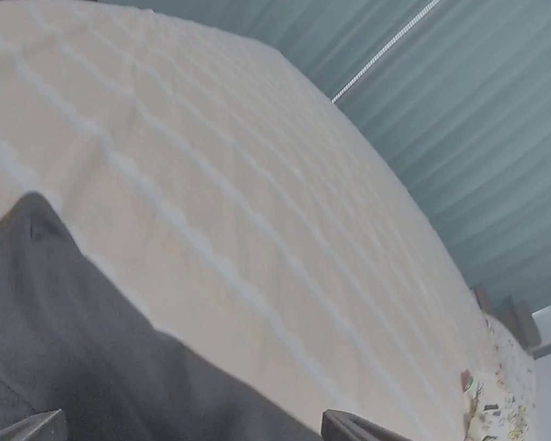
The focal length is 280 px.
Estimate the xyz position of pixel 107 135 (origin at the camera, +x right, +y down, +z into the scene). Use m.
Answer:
(-0.131, -0.075, 0.201)

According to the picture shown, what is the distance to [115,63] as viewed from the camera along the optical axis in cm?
28.3

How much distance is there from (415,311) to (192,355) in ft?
1.45

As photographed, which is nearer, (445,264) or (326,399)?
(326,399)

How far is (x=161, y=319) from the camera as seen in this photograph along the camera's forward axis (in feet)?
0.48

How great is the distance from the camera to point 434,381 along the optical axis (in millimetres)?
393

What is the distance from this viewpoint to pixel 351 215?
1.525 ft

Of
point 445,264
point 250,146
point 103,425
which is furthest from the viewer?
point 445,264

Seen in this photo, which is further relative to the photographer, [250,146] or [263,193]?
[250,146]

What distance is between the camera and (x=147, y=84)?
293 millimetres

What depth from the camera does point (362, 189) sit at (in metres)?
0.61

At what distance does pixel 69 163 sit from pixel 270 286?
0.18 m

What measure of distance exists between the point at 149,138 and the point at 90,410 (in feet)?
0.73

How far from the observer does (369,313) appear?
331 millimetres

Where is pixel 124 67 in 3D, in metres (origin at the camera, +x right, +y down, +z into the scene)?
(-0.164, -0.191, 0.287)

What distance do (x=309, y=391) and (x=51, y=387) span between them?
181mm

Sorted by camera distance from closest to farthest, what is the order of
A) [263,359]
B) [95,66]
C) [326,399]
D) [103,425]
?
1. [103,425]
2. [263,359]
3. [326,399]
4. [95,66]

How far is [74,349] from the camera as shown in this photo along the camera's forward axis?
0.304 ft

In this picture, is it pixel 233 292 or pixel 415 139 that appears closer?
pixel 233 292

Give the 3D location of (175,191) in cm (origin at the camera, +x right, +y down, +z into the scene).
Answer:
(-7.8, -2.5, 21.6)

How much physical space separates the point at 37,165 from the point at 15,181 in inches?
0.83

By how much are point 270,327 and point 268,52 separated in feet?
3.42

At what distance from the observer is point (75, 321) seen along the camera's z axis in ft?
0.33
